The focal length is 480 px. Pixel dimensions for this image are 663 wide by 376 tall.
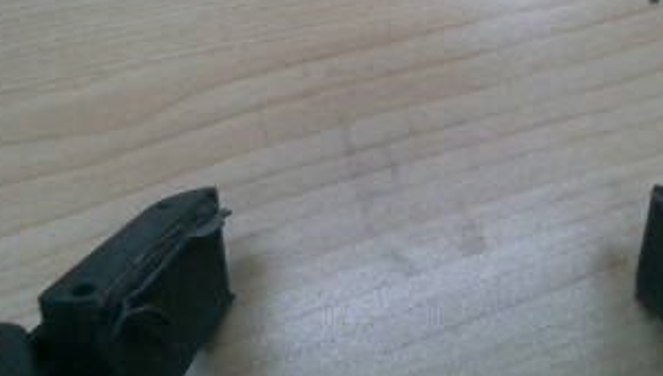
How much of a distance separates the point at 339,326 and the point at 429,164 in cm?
4.3

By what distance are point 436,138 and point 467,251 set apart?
3.0 cm

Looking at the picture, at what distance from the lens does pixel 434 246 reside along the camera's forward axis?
106mm

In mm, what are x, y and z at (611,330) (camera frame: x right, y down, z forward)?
(59, 30, 95)

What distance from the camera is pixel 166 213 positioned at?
0.083m

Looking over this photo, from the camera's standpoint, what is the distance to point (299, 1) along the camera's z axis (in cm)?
14.2

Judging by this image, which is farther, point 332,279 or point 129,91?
point 129,91

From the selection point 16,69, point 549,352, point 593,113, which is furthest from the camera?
point 16,69

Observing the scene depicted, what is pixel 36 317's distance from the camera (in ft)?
0.351

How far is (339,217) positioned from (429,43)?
0.057 m

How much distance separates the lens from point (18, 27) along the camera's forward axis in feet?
0.481

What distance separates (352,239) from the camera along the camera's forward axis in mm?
109

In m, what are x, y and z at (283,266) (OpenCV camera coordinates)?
(-0.010, 0.017, 0.108)

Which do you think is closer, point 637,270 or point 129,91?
point 637,270

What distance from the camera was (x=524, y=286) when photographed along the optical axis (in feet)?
0.330

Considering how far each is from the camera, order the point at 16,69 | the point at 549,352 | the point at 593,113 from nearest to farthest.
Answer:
the point at 549,352 → the point at 593,113 → the point at 16,69

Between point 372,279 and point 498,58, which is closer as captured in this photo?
point 372,279

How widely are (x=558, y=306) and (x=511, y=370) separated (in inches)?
0.68

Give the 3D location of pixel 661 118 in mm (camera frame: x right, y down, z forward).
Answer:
(85, -18, 114)

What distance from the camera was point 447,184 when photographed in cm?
11.2

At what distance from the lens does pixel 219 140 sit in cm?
12.3

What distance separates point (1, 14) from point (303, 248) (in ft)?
0.387

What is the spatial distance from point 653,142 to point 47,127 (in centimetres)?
15.3
